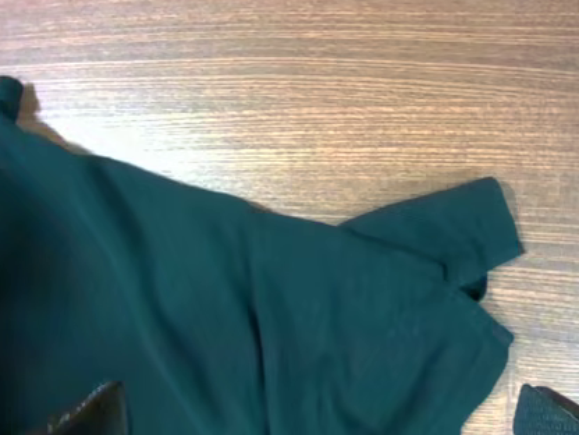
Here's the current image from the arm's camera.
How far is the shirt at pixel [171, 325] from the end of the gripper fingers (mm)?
211 millimeters
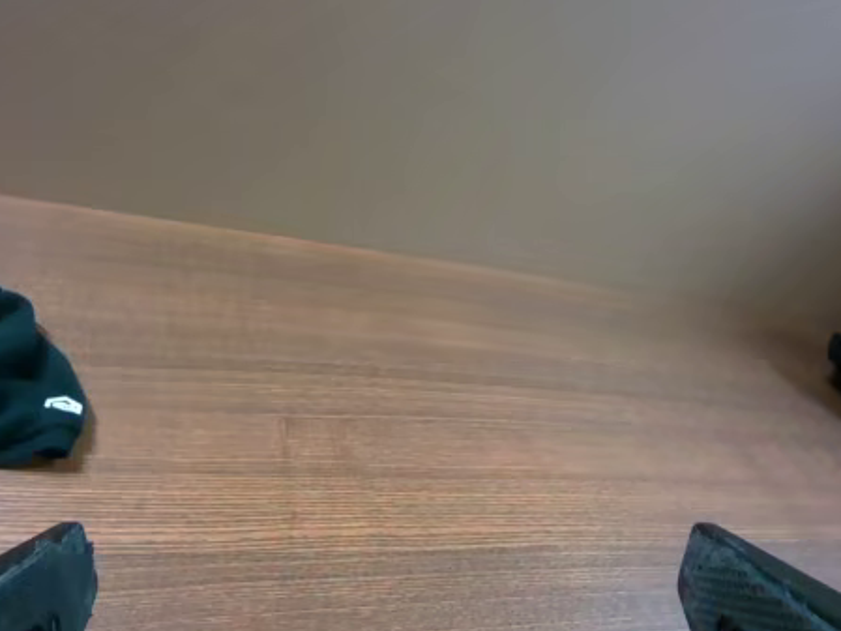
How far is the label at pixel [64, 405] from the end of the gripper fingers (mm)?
275 millimeters
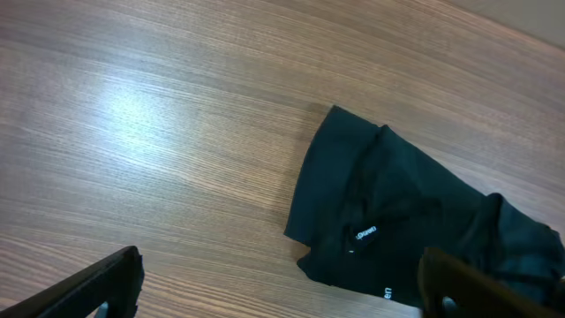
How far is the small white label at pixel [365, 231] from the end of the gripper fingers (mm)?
303 millimeters
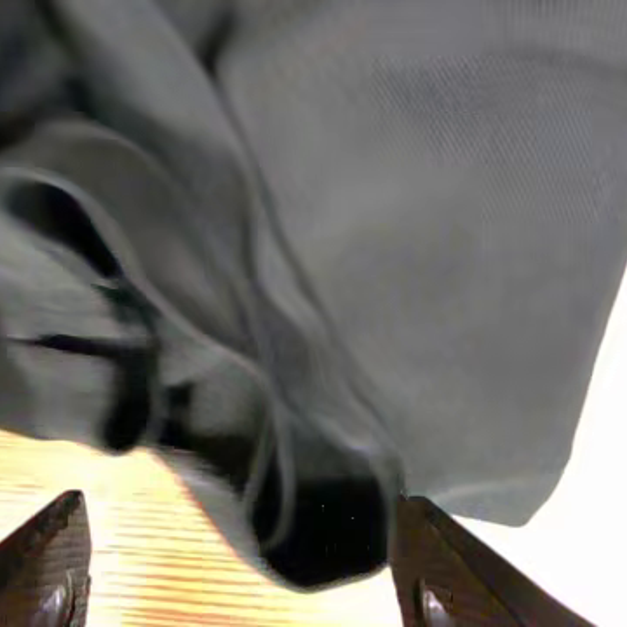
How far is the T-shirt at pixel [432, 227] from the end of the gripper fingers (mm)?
76 millimeters
